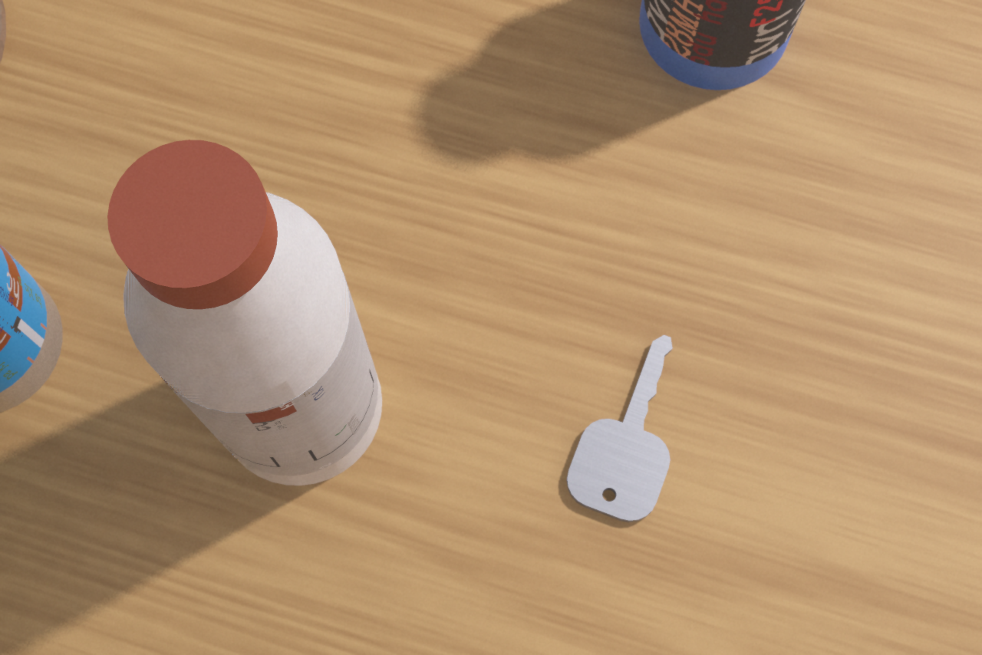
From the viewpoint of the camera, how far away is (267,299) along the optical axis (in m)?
0.275

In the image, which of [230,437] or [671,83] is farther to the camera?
[671,83]

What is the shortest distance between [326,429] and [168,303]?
8.9 centimetres

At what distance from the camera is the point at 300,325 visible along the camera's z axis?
28.7 centimetres

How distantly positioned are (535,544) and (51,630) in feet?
0.451

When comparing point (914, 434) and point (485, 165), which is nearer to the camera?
point (914, 434)

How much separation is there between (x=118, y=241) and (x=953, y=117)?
278 mm

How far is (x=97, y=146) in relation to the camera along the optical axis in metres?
0.424

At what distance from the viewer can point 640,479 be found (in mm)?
388

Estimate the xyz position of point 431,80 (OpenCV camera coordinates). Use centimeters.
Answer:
(-1.9, -7.8, 43.0)

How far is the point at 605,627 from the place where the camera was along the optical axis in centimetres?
38.0

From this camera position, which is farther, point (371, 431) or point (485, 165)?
point (485, 165)

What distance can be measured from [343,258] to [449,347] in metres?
0.043

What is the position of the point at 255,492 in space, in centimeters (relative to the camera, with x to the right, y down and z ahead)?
(-6.8, 4.8, 39.1)

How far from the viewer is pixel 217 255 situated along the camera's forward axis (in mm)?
254

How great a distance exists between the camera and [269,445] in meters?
0.339

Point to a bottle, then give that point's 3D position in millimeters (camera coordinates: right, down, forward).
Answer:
[244, 312], at (-49, -3, 273)

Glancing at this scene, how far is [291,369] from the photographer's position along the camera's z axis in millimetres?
292
